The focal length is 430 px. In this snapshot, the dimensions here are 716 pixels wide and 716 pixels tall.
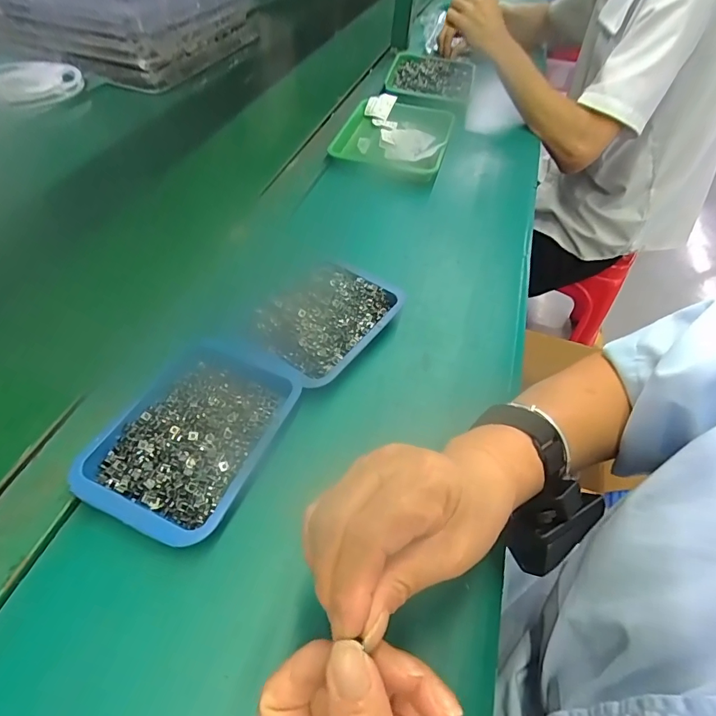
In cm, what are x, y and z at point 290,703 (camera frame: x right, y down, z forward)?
(-2.7, 13.7, 17.0)

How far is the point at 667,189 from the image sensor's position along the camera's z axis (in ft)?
2.900

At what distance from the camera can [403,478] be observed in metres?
0.187

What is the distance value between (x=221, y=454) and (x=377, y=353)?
165mm

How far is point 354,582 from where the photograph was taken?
0.550 ft

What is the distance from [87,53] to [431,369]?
84.8cm

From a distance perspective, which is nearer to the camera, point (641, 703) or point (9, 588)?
point (641, 703)

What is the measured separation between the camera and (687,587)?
199 mm

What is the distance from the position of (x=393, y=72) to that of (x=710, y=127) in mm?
611

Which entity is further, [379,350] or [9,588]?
[379,350]

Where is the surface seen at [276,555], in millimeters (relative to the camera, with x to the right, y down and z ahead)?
(-65, 156, 341)

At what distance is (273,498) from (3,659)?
0.182 m

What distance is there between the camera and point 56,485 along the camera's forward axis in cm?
31.7

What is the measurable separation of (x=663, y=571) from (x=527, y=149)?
72.1cm

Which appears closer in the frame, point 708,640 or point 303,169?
point 708,640

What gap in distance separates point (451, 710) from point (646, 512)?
153mm

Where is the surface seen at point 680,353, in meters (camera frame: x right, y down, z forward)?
(0.195, -0.003, 0.260)

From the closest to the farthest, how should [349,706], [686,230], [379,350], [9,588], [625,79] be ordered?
[349,706] < [9,588] < [379,350] < [625,79] < [686,230]

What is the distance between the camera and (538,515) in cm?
26.2

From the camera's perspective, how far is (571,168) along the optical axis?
77.7cm

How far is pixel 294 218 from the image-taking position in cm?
66.5

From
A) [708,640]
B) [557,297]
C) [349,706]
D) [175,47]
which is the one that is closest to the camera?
[349,706]

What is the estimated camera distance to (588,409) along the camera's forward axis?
1.005 ft
